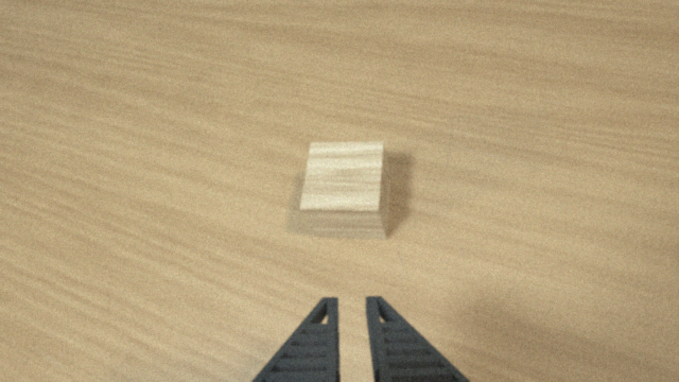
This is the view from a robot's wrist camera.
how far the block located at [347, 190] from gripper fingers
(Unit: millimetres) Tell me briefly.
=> Close to 94 mm.
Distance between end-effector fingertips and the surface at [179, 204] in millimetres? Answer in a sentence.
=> It's 181 mm.
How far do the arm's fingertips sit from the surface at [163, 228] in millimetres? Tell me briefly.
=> About 179 mm.
